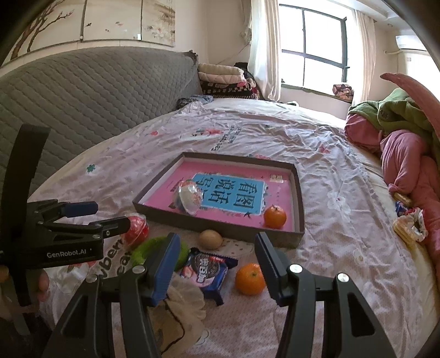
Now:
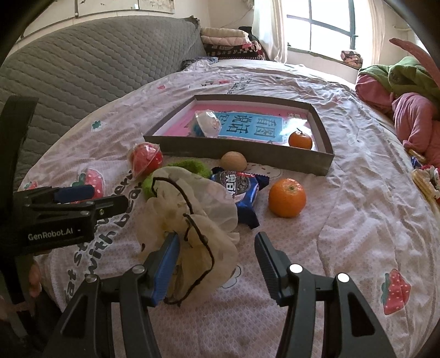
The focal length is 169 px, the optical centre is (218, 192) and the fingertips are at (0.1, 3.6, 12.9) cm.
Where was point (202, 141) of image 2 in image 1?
[184, 217]
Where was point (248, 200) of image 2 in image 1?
[216, 284]
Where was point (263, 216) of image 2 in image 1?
[230, 293]
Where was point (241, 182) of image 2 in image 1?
[212, 267]
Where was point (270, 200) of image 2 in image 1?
[236, 280]
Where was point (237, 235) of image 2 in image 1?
[204, 312]
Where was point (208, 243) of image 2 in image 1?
[180, 320]
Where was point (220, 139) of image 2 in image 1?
[200, 213]
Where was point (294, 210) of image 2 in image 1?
[254, 291]
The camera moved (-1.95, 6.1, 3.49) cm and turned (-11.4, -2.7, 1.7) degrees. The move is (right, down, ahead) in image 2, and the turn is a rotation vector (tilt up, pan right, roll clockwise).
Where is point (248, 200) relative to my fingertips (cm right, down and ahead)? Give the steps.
Match in image 1: (216, 284)
Lens distortion: too large to triangulate
Estimated depth ≈ 15.3 cm
Right of the camera = (x − centre x) × depth / focal length = (248 − 218) × 15.3 / 169 = 2.7 cm
Down from the camera = (y − centre y) × depth / focal length = (200 − 192) × 15.3 / 169 = 0.7 cm
From the fingertips = (right, down, depth) − fingertips = (2.7, 0.7, 15.3) − (0.1, 3.6, 12.9) = (2.6, -2.9, 2.4) cm
Between the fingers? no
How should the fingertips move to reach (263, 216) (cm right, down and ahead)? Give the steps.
Match in image 1: (230, 293)
Lens distortion: too large to triangulate
Estimated depth ≈ 16.5 cm
Right of the camera ≈ 4.6 cm
Down from the camera ≈ 2.4 cm
From the fingertips = (right, down, depth) − fingertips = (4.6, 2.4, 16.5) − (0.1, 3.6, 12.9) = (4.5, -1.2, 3.6) cm
Between the fingers? no
